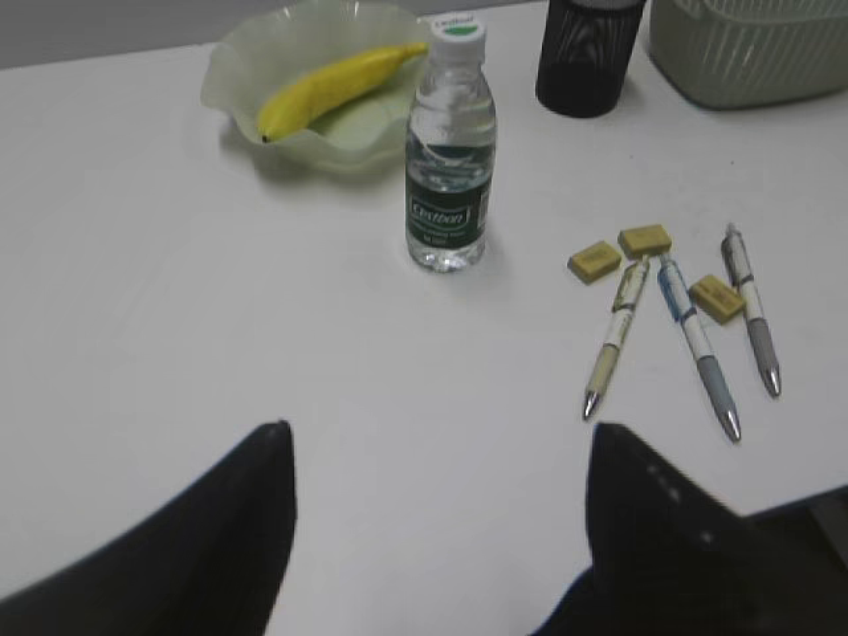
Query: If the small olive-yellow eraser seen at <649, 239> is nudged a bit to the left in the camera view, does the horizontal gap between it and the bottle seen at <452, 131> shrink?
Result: yes
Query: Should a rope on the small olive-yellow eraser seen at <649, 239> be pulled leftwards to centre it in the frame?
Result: yes
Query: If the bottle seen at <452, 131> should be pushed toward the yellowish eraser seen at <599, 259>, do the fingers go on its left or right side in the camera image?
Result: left
